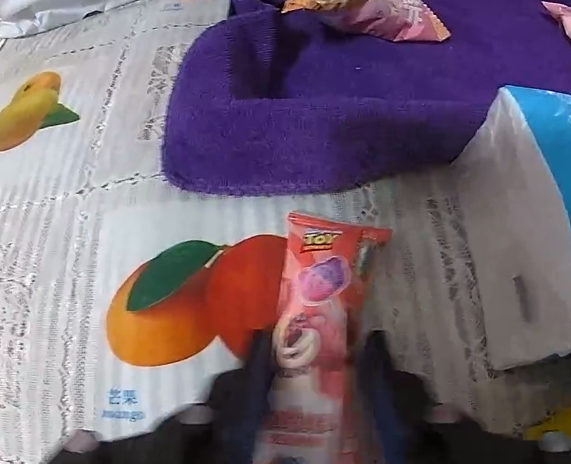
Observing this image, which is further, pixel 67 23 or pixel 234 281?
pixel 67 23

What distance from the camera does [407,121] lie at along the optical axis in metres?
0.126

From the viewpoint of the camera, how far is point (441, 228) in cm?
14.2

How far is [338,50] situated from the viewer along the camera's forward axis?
190mm

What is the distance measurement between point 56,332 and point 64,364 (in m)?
0.014

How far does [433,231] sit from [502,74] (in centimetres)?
12.1

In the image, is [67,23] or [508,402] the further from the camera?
[67,23]

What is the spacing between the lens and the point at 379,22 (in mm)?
177

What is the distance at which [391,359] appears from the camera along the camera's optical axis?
0.100 meters

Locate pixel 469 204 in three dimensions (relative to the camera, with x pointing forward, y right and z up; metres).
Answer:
(0.141, 0.073, 0.011)

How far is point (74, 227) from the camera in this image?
15.0 cm

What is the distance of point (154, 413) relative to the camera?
11.5 centimetres

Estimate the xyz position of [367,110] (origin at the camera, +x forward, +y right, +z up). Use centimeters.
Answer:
(12.4, 2.7, 4.1)

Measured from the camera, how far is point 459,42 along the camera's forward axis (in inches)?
7.78

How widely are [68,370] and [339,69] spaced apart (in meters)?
0.183

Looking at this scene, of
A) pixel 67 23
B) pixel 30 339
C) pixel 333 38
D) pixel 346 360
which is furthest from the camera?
pixel 67 23

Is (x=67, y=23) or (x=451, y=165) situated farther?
(x=67, y=23)

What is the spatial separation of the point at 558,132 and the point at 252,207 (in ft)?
0.368

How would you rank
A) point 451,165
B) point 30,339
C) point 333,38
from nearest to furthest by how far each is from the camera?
point 30,339, point 451,165, point 333,38

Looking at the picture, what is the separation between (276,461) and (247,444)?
27 mm

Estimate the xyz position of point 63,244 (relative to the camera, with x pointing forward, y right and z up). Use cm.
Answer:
(14.6, -9.6, -0.4)

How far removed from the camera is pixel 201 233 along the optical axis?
0.145 m

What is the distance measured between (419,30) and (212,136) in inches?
5.44
